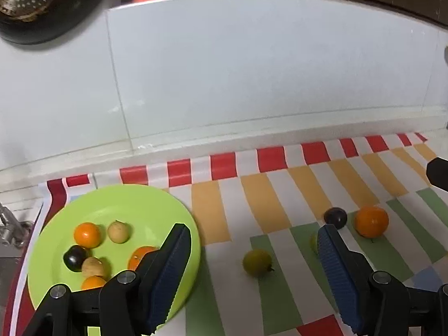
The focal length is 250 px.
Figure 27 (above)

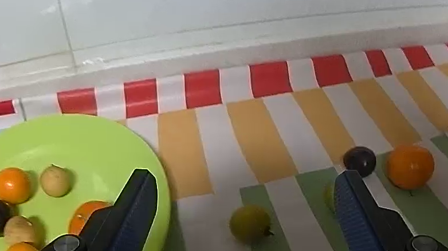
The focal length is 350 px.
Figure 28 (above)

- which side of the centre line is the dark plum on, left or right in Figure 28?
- Right.
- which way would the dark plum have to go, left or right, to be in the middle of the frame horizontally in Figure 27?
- Left.
